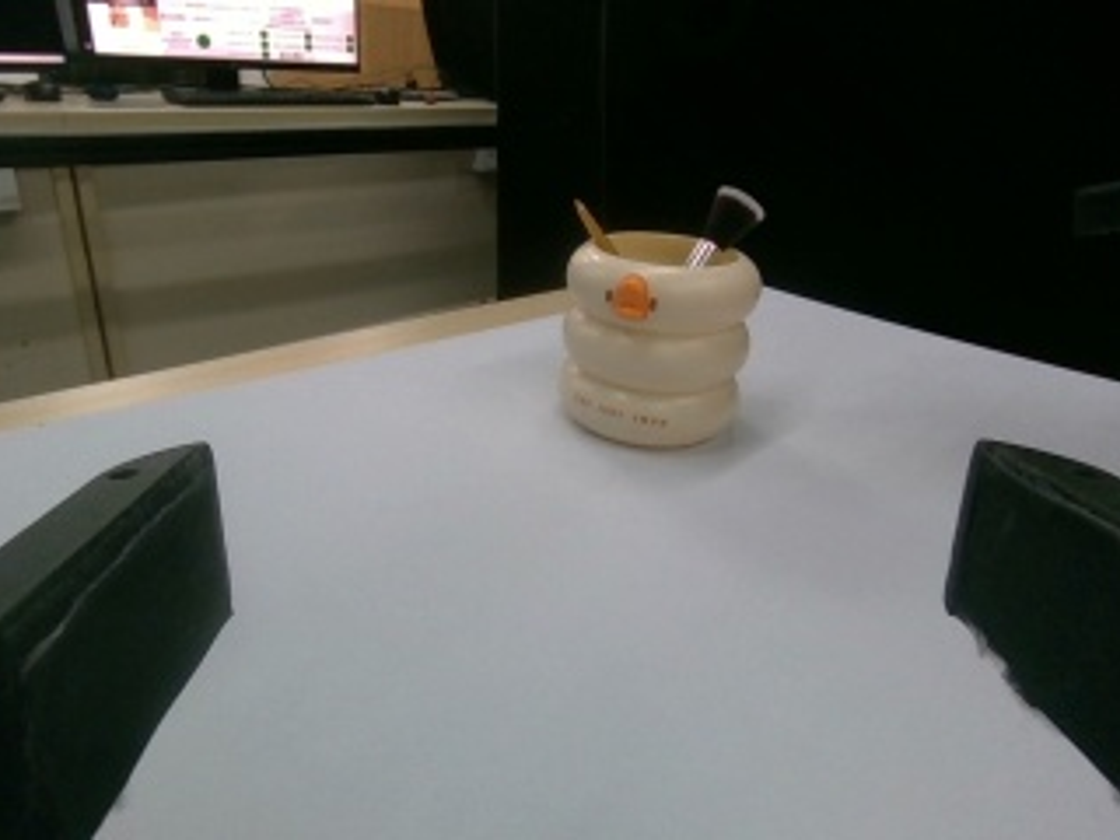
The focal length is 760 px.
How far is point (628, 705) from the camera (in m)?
0.247
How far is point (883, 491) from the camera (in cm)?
37.9
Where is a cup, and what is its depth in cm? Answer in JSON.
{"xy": [652, 320], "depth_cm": 37.2}
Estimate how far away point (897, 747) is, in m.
0.236
